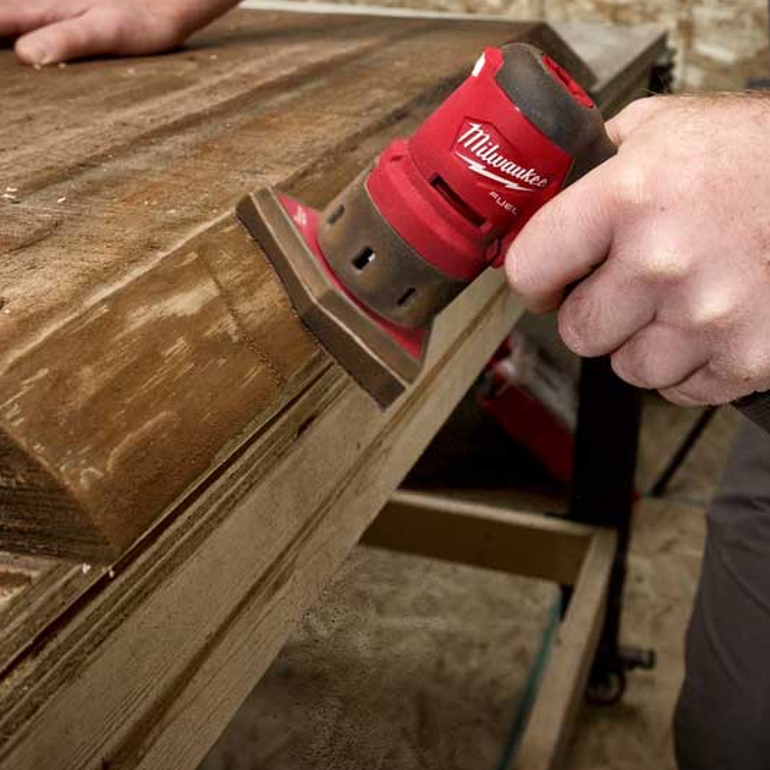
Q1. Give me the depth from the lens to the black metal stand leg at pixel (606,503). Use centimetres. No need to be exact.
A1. 134 cm

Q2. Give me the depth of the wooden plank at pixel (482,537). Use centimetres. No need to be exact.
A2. 132 cm

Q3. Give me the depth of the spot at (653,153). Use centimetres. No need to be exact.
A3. 61 cm

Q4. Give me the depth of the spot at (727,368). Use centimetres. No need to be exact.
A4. 64 cm

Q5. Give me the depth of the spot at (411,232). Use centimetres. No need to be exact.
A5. 60 cm

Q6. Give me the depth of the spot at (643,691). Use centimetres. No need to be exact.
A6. 147 cm

